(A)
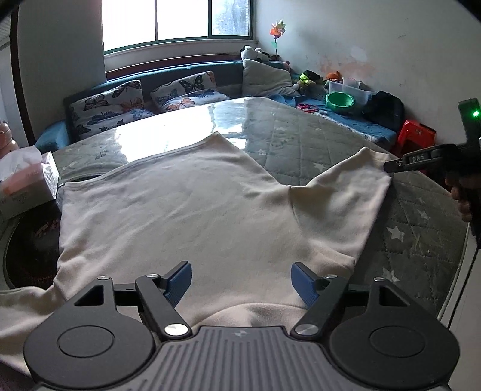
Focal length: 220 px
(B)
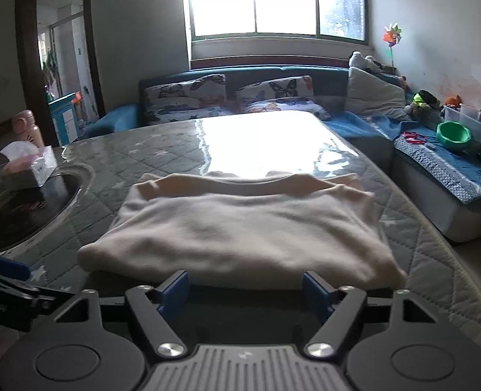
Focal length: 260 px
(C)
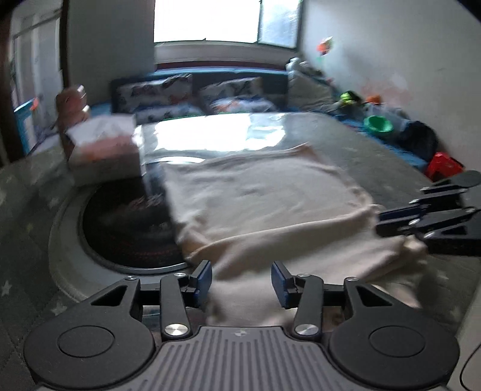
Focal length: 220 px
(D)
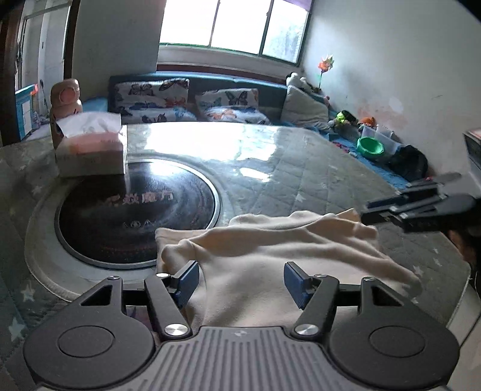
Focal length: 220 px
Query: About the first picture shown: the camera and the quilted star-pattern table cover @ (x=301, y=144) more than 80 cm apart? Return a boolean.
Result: false
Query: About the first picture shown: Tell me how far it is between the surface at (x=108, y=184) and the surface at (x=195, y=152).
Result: Around 14.5 cm.
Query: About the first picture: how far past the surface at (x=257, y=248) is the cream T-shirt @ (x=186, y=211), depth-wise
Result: It's 4.0 cm farther away.
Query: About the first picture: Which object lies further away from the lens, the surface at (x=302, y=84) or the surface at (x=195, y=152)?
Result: The surface at (x=302, y=84) is further.
